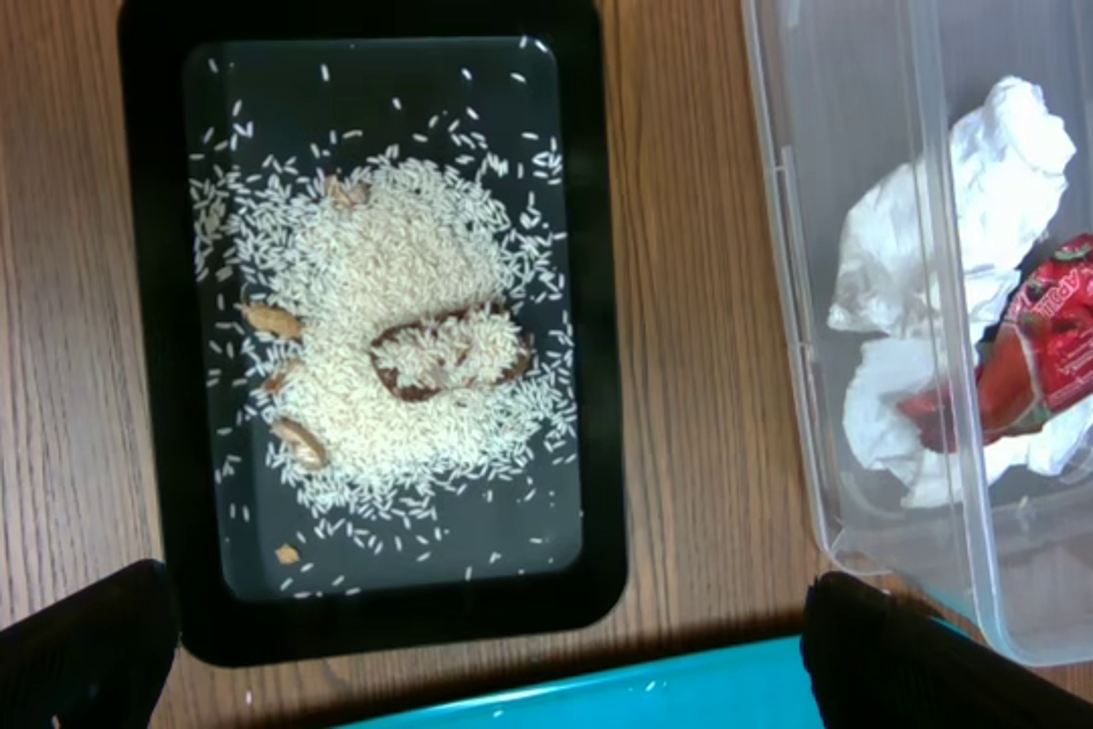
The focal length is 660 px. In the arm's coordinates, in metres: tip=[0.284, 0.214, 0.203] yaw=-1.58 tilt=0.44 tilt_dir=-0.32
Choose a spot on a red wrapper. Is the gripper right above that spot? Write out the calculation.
Red wrapper: at (1065, 351)
Where the gripper would land: (427, 425)
Offset right in the image ≈ 0.293 m
Offset up in the image ≈ 0.036 m
Image right, in the arm's axes = (cos(yaw), sin(yaw)) = (cos(-1.58), sin(-1.58)) = (-0.009, -1.000)
Image up, in the arm's axes = (-sin(yaw), cos(yaw)) = (1.000, -0.009)
Move = offset right × image right + offset up × image up = 0.293 × (-0.009, -1.000) + 0.036 × (1.000, -0.009) = (0.033, -0.293) m
Goal = tip + move = (0.284, 0.214) + (0.033, -0.293) = (0.317, -0.079) m
Distance to move = √(0.033² + (-0.293)²) = 0.295 m
Lined up (within 0.02 m)? 0.295 ≥ 0.02, so no
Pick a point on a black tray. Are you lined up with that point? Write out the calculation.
Black tray: at (553, 586)
Where the gripper would land: (427, 425)
Offset right in the image ≈ 0.061 m
Offset up in the image ≈ -0.078 m
Image right, in the arm's axes = (cos(yaw), sin(yaw)) = (cos(-1.58), sin(-1.58)) = (-0.009, -1.000)
Image up, in the arm's axes = (-sin(yaw), cos(yaw)) = (1.000, -0.009)
Move = offset right × image right + offset up × image up = 0.061 × (-0.009, -1.000) + (-0.078) × (1.000, -0.009) = (-0.079, -0.060) m
Goal = tip + move = (0.284, 0.214) + (-0.079, -0.060) = (0.205, 0.154) m
Distance to move = √((-0.079)² + (-0.060)²) = 0.099 m
Lined up (within 0.02 m)? 0.099 ≥ 0.02, so no
